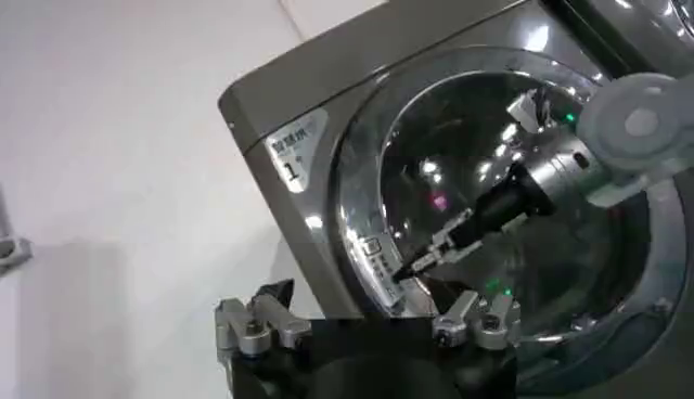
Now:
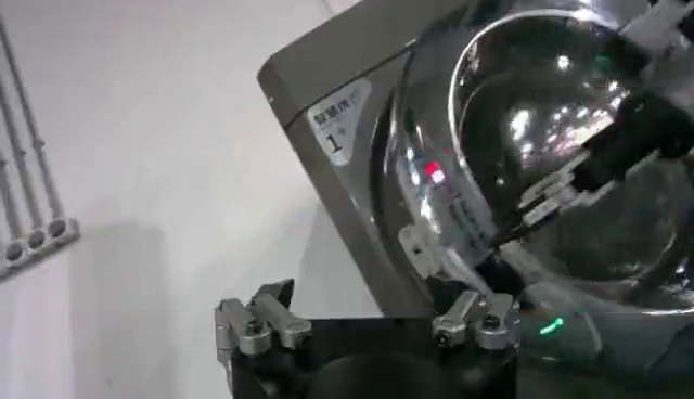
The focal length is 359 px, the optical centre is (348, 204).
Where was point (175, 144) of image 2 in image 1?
[139, 162]
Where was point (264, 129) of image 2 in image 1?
[231, 149]
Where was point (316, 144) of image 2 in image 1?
[273, 171]
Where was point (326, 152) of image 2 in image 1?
[284, 179]
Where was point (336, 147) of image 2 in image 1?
[293, 175]
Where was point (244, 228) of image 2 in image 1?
[208, 248]
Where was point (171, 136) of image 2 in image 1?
[135, 153]
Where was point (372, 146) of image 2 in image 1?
[328, 174]
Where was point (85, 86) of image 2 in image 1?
[44, 100]
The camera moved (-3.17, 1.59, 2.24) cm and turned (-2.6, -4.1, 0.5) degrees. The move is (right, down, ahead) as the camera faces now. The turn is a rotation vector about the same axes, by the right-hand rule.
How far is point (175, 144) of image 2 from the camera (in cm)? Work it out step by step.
Match in image 1: (139, 162)
Lens distortion: small
Corrected for the turn = (139, 162) rotated by (2.6, 4.1, -0.5) degrees = (171, 149)
Shift in y = 149 − 144 = 5 px, too small to triangulate
Depth by eye ≈ 144.1 cm
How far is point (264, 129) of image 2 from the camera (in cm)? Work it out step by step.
Match in image 1: (231, 149)
Lens distortion: small
Corrected for the turn = (231, 149) rotated by (2.6, 4.1, -0.5) degrees = (257, 134)
Shift in x = 257 − 264 = -7 px, too small to triangulate
Depth by eye ≈ 143.6 cm
